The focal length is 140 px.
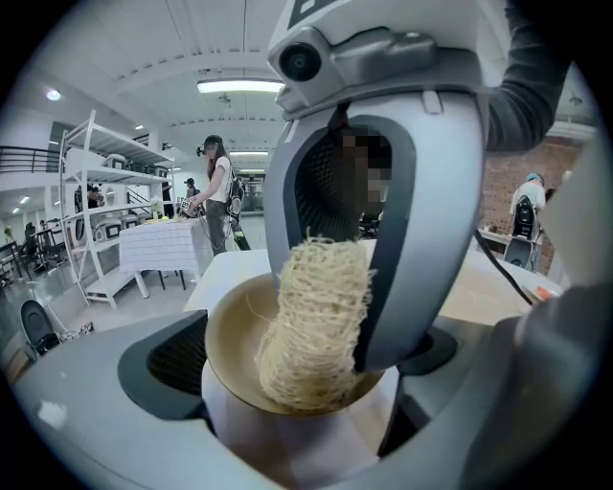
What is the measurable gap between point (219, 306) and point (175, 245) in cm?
137.2

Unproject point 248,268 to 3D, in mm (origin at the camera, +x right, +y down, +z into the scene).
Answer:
(-102, 51, 261)

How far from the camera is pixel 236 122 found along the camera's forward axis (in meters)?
2.721

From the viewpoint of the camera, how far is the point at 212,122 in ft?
8.180

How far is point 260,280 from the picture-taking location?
127 mm

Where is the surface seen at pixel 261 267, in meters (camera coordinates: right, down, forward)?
(-0.079, 0.049, 0.266)

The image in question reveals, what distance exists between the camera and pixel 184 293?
127.3 centimetres

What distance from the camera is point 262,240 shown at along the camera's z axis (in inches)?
127.78

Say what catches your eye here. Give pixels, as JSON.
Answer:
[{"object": "round tan ceramic bowl", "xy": [234, 335]}]

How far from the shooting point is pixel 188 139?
292.2cm

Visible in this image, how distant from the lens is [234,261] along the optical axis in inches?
11.36

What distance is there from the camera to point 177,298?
3.859 feet
